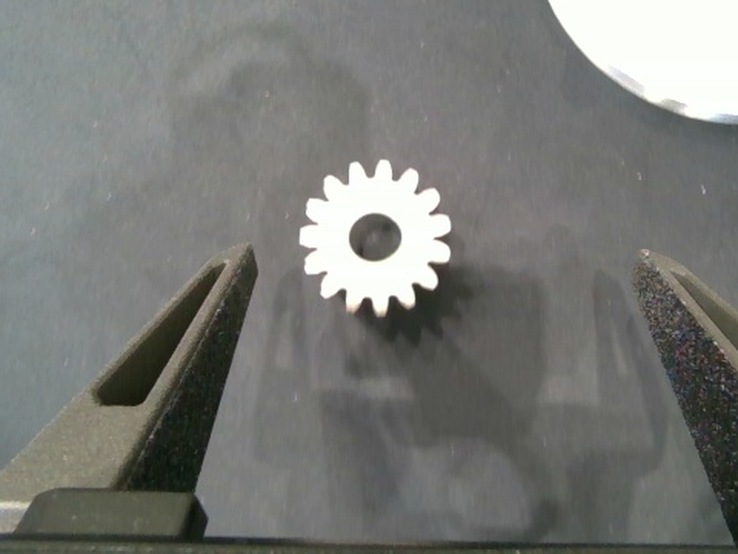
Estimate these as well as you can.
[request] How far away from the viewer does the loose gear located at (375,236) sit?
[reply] 147 millimeters or so.
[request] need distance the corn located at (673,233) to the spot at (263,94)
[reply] This photo doesn't show any corn.
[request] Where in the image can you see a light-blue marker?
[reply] I don't see a light-blue marker.
